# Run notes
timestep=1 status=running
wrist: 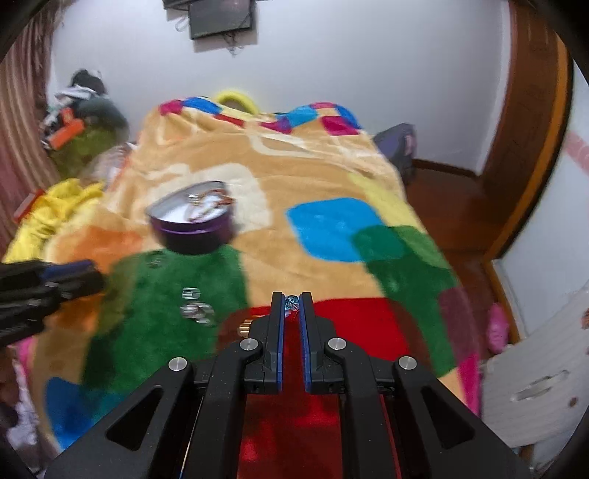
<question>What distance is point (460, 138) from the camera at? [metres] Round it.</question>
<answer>Point (460, 138) sits about 1.29 meters away.</answer>
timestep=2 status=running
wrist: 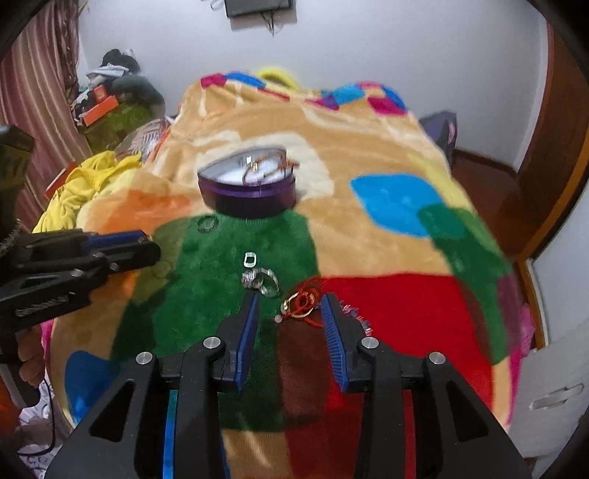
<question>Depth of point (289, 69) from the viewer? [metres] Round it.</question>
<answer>It's roughly 1.13 meters from the lens.</answer>
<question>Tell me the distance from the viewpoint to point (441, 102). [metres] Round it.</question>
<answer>The depth is 1.03 meters.</answer>
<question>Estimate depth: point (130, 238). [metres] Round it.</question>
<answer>Estimated at 0.15 meters.</answer>
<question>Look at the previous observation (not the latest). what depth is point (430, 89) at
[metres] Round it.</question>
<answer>1.06 meters or so.</answer>
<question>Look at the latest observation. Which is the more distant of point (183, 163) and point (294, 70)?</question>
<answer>Point (294, 70) is the more distant one.</answer>
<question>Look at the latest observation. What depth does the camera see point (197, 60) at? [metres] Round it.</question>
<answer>Close to 1.09 meters.</answer>
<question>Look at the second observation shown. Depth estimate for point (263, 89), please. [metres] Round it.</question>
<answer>0.59 meters, roughly.</answer>
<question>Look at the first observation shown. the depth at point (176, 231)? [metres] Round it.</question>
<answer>Looks like 0.20 meters.</answer>
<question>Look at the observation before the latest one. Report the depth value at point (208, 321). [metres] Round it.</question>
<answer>It's roughly 0.16 meters from the lens.</answer>
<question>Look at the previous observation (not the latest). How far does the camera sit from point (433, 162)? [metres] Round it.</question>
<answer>Depth: 1.49 meters.</answer>
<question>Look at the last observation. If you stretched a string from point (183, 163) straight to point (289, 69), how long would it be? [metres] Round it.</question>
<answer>approx 1.30 meters</answer>
